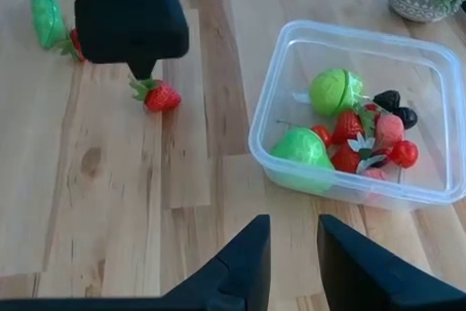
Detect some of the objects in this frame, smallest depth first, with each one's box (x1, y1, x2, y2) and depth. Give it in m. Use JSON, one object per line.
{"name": "green toy vegetable", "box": [268, 127, 334, 194], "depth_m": 0.280}
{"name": "red strawberry", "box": [331, 141, 361, 173], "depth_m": 0.302}
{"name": "red strawberry", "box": [332, 110, 364, 145], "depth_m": 0.308}
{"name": "green toy vegetable", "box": [309, 69, 363, 116], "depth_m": 0.316}
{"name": "black toy berry", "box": [393, 107, 418, 129], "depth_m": 0.327}
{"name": "black toy berry", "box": [373, 90, 400, 113], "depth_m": 0.330}
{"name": "red strawberry", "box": [130, 78, 182, 113], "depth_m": 0.330}
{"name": "red strawberry", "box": [56, 29, 85, 62], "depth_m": 0.369}

